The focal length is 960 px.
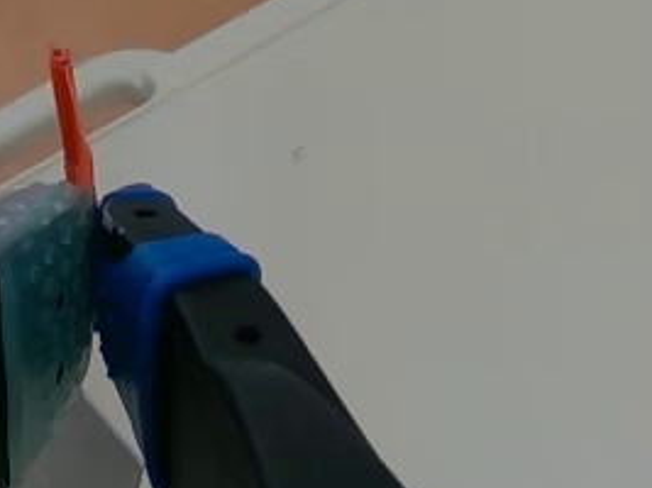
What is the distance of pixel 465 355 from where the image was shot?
0.312m

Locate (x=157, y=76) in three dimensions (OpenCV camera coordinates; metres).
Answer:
(-0.066, -0.065, 0.365)

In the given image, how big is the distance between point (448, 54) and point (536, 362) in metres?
0.133

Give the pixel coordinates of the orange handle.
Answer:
(67,120)

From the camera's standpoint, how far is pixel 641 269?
1.095 ft

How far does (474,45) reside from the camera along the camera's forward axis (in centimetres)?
38.7

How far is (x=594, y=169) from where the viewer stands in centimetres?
35.6

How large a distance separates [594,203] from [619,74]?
0.065m

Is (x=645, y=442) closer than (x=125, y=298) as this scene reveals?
No

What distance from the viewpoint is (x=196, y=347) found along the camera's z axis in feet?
0.299

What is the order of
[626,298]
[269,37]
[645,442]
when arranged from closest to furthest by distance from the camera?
[645,442], [626,298], [269,37]

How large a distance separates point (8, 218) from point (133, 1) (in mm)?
632

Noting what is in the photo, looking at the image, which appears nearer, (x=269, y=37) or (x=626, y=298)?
(x=626, y=298)

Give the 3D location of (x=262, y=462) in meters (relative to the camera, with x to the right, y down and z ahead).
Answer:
(-0.005, 0.017, 0.074)

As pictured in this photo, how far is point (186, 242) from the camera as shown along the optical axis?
4.26 inches

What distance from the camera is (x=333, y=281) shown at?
1.059ft

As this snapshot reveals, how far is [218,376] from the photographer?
86 millimetres

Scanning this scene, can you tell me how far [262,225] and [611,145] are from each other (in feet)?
0.432
